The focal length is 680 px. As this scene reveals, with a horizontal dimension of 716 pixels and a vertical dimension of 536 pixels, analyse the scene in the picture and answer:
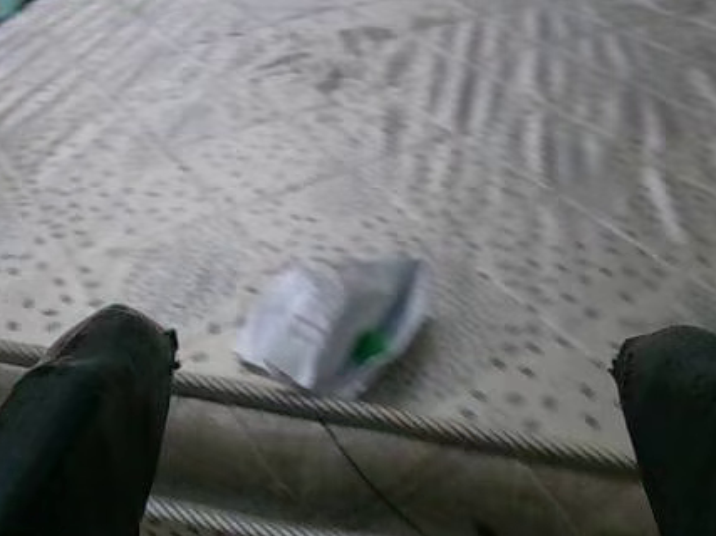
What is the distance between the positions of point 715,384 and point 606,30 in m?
0.70

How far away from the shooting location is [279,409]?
0.32 meters

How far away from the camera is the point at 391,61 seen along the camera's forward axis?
63.0 centimetres

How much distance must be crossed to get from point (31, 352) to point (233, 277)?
0.372ft

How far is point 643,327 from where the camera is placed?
0.36 metres

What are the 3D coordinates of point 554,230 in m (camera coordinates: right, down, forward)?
(0.121, -0.023, 0.428)

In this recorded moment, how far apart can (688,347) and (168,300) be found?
0.32m

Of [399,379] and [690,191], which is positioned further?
[690,191]

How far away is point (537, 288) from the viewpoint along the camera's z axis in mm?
385

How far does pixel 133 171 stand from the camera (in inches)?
18.78

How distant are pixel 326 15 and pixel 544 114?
283 millimetres

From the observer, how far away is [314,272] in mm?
350

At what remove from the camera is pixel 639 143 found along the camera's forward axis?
520mm

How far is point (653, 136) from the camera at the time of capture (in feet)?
1.73

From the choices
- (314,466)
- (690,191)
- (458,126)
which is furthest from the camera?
(458,126)

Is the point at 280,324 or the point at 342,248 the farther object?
the point at 342,248

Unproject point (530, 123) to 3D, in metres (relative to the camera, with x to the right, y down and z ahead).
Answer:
(0.133, -0.111, 0.541)

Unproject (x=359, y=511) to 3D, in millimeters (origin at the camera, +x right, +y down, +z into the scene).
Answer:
(0, 116, 316)

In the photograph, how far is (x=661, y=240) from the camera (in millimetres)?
422

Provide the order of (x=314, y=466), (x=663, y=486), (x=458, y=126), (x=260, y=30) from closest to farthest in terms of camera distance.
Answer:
(x=663, y=486) < (x=314, y=466) < (x=458, y=126) < (x=260, y=30)

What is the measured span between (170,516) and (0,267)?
18.1 centimetres

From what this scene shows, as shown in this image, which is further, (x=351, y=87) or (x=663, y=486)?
(x=351, y=87)

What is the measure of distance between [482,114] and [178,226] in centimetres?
26.0
